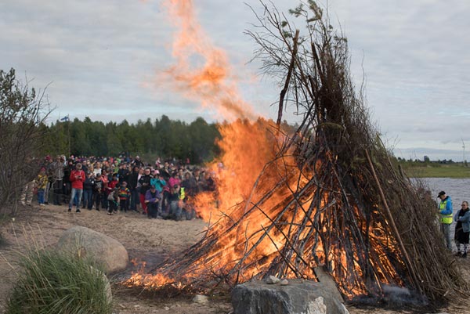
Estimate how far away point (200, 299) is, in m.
7.039
